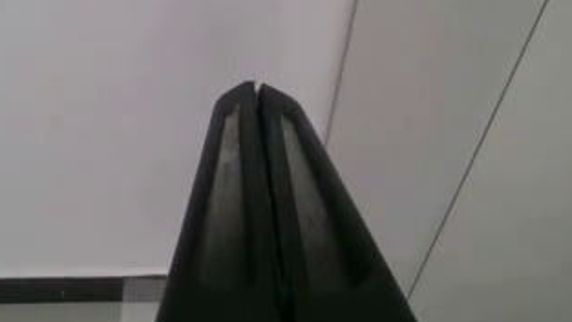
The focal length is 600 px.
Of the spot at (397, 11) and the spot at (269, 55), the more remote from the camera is the spot at (269, 55).
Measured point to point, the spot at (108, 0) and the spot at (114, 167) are 240 millimeters apart.
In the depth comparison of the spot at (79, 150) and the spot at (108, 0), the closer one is the spot at (108, 0).
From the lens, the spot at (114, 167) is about 736 millimeters away.
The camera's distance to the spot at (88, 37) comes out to 591 millimeters.
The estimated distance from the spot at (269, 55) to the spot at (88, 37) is 191 millimeters.
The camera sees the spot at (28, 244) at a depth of 826 millimeters.
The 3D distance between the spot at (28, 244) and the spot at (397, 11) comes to 610 millimeters.
